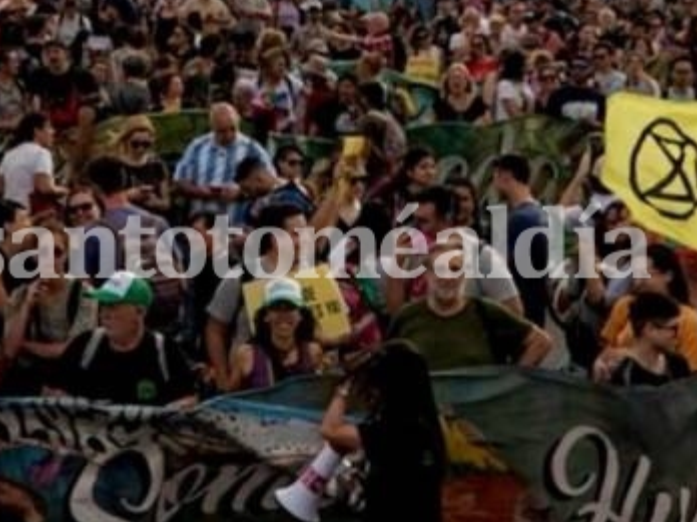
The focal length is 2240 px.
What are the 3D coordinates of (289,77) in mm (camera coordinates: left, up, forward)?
(440, 1371, 16639)

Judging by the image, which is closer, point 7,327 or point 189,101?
point 7,327

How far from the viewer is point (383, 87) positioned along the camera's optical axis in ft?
54.3

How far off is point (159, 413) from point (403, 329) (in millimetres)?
1176

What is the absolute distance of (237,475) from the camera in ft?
25.5

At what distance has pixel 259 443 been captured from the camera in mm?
7724

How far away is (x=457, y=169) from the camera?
15.8m

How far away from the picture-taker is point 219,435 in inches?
304

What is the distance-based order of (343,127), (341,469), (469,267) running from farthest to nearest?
(343,127)
(469,267)
(341,469)

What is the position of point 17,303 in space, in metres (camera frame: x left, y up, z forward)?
(1.37, -0.17, 9.22)

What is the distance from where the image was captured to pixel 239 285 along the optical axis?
30.4 feet

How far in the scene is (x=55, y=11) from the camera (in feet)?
79.8

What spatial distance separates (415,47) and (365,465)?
14333mm

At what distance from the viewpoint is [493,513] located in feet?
25.2

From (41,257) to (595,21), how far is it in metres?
14.1

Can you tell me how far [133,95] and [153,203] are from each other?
4177 mm

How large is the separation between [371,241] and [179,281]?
910mm

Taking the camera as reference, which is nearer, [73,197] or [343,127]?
[73,197]

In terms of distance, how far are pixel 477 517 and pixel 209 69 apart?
10983mm

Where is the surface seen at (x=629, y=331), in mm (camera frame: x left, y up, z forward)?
(-1057, -263, 8438)

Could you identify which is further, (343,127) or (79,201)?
(343,127)

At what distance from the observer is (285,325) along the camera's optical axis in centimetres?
845

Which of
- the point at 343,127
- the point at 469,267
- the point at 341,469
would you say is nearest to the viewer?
the point at 341,469
